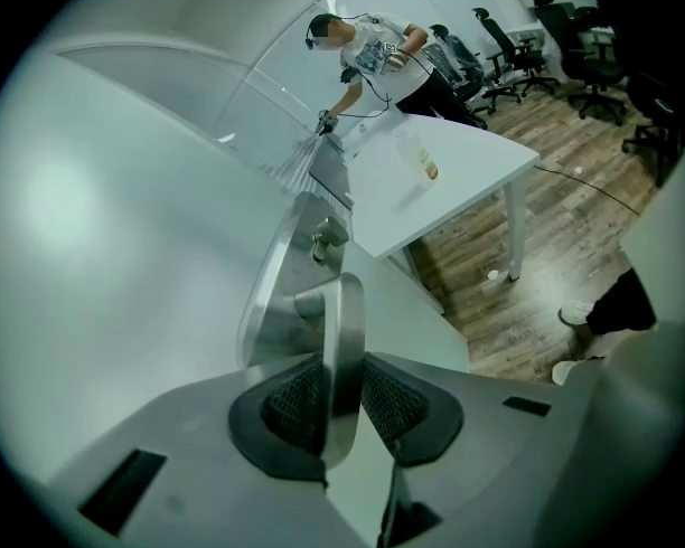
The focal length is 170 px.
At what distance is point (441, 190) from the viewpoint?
1.365 ft

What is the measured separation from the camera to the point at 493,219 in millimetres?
924

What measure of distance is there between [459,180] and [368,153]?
77.6 cm

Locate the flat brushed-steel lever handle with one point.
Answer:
(341, 322)

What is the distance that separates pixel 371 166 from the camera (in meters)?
0.825

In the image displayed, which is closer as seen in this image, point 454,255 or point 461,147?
point 461,147

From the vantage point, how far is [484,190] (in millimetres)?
318

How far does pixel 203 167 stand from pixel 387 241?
0.519m

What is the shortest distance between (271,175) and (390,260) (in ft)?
1.594

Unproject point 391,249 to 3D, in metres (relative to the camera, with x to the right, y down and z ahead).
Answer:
(0.140, -0.069, 0.476)

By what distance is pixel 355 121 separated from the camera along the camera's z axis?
1576mm

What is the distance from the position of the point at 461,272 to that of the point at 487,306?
27.8 cm

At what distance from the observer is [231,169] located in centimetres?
33.7

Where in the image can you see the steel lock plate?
(271, 309)

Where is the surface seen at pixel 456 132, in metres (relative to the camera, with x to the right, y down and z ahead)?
(0.442, -0.547, 0.465)

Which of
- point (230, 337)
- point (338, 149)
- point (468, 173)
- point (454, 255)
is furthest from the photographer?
point (338, 149)

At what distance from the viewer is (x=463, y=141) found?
0.421 meters

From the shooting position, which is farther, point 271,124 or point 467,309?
point 467,309

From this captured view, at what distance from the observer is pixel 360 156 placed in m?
1.015
